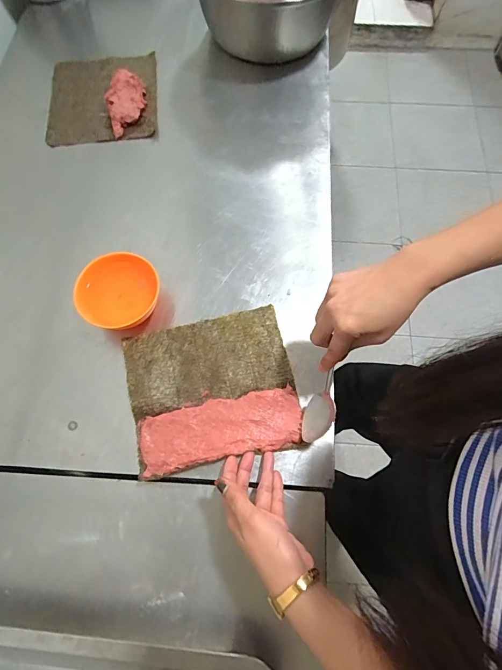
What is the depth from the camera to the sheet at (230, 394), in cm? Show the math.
Edge pixels: (131, 411), (292, 375)
Actual span parallel to the image plane ≈ 20.5 cm
Apparent span = √((292 - 131)² + (411 - 375)²) = 165 px
Focal length ≈ 360 px
Depth = focal length × actual span / apparent span = 360 × 20.5 / 165 = 44.7 cm
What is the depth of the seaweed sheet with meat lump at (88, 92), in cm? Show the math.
Edge pixels: (49, 99), (157, 99)
Actual span parallel to the image plane ≈ 18.2 cm
Apparent span = 157 - 49 = 108 px
Depth = focal length × actual span / apparent span = 360 × 18.2 / 108 = 60.7 cm
